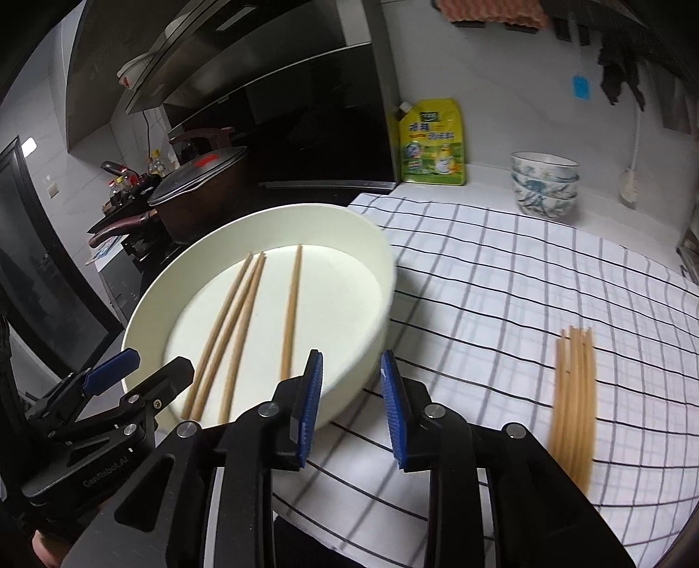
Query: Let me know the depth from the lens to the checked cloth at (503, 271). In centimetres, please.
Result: around 28.1 cm
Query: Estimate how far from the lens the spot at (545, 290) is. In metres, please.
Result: around 0.248 m
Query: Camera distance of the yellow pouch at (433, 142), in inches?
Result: around 17.2 in
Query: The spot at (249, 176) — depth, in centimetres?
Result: around 37.7 cm
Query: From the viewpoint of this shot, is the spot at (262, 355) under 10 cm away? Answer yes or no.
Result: no
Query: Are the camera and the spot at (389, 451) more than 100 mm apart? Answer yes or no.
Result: yes
